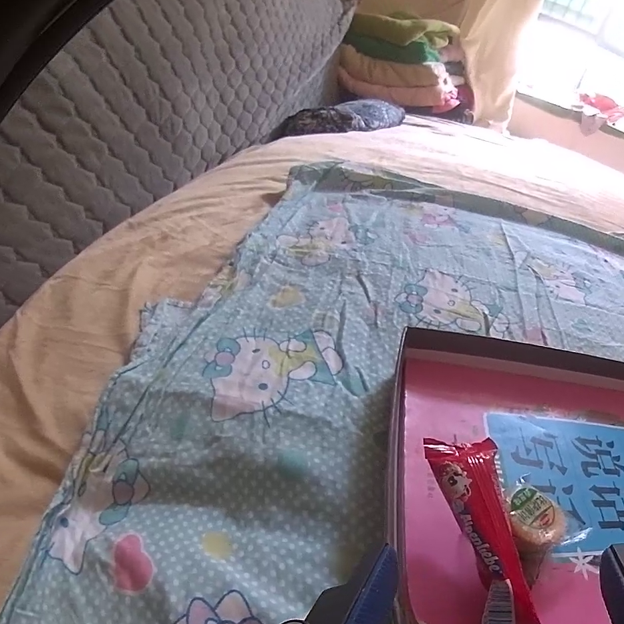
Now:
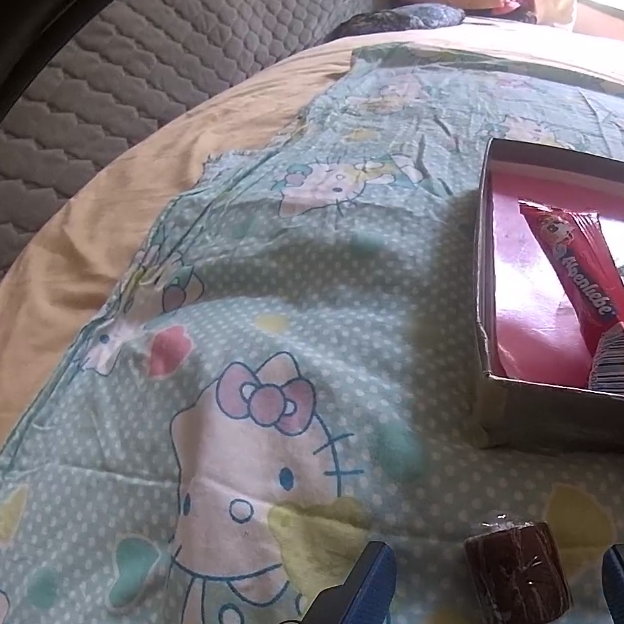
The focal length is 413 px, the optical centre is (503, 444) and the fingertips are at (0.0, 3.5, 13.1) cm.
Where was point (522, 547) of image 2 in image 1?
out of view
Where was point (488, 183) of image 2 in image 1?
[401, 381]
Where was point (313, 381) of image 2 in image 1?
[264, 621]
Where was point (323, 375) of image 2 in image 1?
[271, 617]
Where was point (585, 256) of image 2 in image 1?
[479, 514]
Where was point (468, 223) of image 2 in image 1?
[382, 433]
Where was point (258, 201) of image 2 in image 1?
[191, 394]
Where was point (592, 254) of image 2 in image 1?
[485, 511]
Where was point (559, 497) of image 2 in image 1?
out of view
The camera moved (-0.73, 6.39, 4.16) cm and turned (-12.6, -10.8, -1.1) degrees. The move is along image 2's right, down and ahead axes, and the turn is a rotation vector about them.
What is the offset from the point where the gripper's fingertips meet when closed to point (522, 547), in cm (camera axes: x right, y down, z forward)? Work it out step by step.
Match in image 1: out of view, so can't triangulate
Depth by eye: about 10.9 cm
Right of the camera = (x - centre x) * depth / focal length = (522 - 503) * 10.9 / 413 = 0.5 cm
Down from the camera = (y - centre y) * depth / focal length = (547 - 444) * 10.9 / 413 = 2.7 cm
From the fingertips = (right, down, depth) - fingertips = (0.5, 2.7, 10.9) - (0.0, 3.5, 13.1) = (0.5, -0.8, -2.2) cm
Between the fingers? maybe
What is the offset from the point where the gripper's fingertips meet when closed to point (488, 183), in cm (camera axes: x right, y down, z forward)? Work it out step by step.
Match in image 1: (401, 381)
Lens distortion: too large to triangulate
Depth by eye: about 22.2 cm
Right of the camera: about -0.9 cm
Down from the camera: about -16.4 cm
From the fingertips = (right, down, depth) - fingertips = (-0.9, -16.4, 22.2) - (0.0, 3.5, 13.1) = (-0.9, -19.9, 9.1) cm
Between the fingers? no
